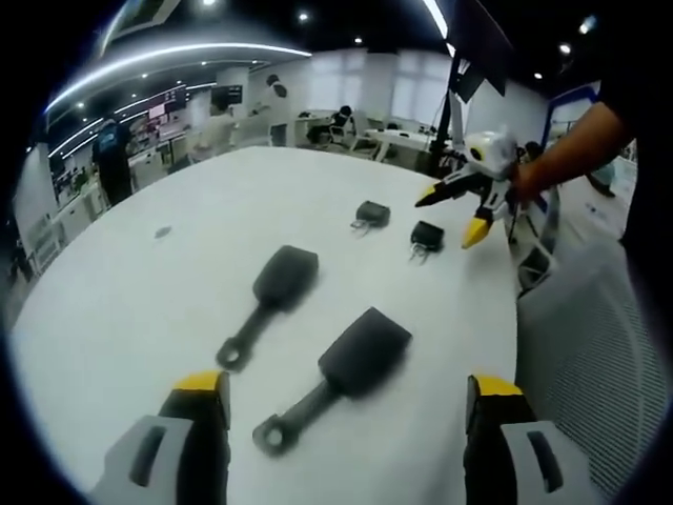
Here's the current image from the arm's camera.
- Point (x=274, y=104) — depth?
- 321.9 cm
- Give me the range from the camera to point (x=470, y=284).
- 28.9 cm
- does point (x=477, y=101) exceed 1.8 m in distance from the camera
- Yes
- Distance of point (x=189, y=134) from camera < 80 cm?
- No
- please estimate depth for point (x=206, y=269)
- 26.5 cm
